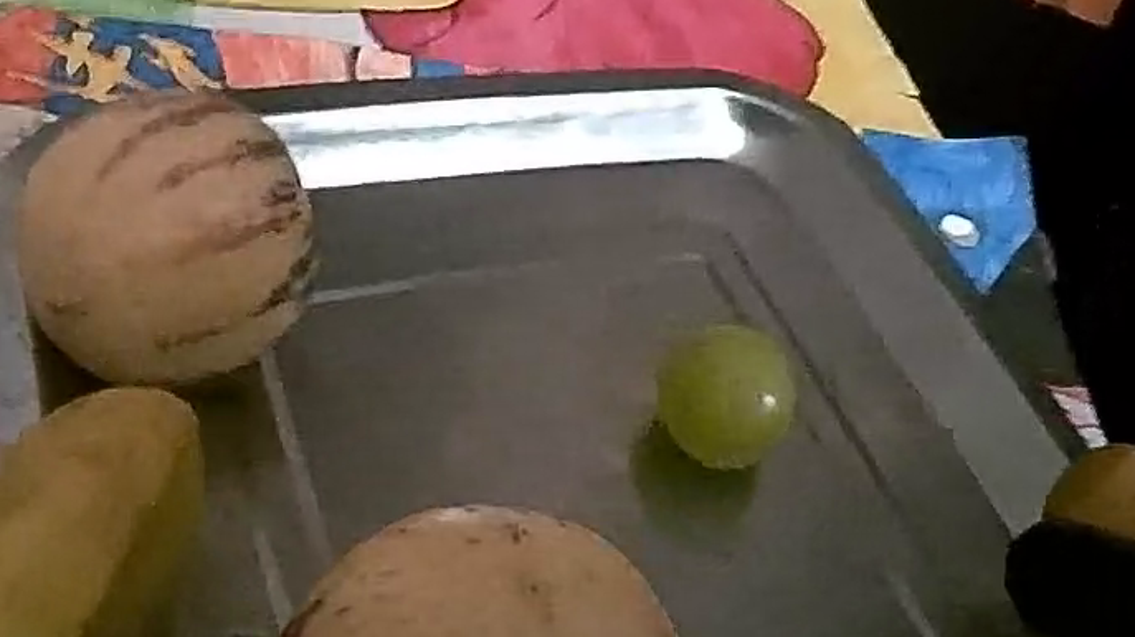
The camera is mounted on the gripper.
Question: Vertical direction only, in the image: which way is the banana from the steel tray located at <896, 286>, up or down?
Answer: down

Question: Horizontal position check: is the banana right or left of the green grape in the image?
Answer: left

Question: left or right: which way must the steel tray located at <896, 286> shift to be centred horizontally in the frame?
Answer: left

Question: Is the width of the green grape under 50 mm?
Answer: yes

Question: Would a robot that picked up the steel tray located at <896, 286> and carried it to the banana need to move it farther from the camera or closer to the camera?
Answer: closer

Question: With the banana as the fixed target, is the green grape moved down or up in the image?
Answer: down

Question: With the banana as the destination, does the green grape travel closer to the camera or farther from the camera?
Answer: closer

